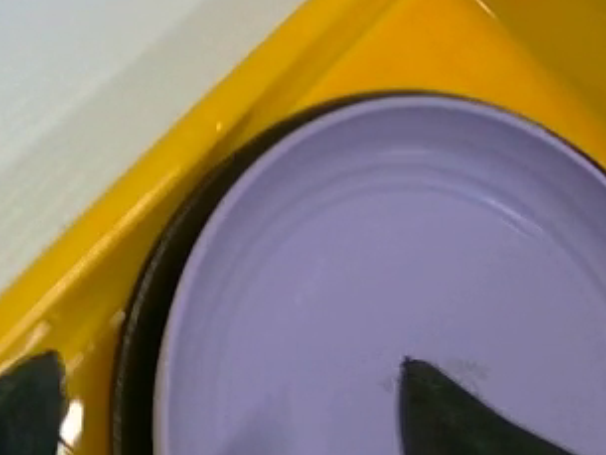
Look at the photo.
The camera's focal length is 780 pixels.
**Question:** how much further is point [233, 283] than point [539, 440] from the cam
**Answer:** 4.6 in, approximately.

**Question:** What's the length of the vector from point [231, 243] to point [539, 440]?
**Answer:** My estimate is 5.0 in.

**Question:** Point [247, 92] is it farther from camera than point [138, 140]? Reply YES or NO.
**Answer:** NO.

